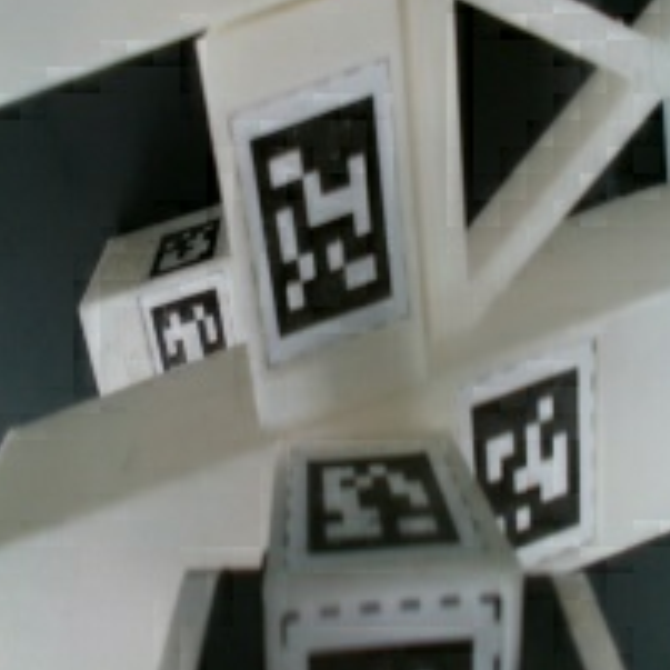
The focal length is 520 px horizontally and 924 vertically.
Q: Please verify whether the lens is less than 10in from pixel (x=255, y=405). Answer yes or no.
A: yes
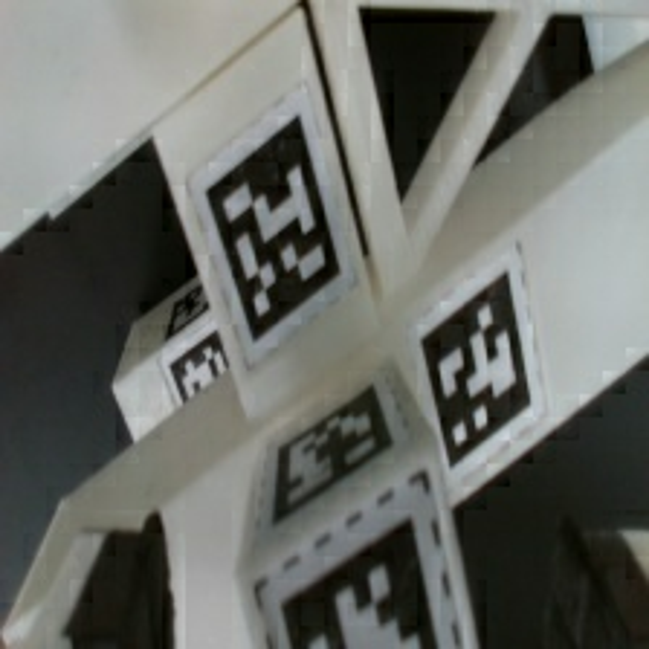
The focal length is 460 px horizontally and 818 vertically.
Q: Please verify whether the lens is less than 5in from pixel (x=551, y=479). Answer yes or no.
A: no
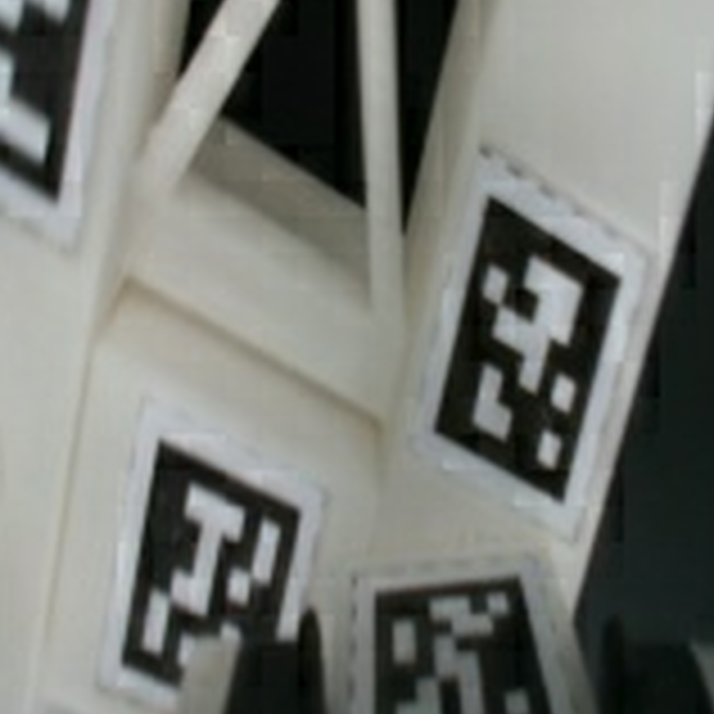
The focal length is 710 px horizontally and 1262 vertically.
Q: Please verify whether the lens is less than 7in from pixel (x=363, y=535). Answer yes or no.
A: yes
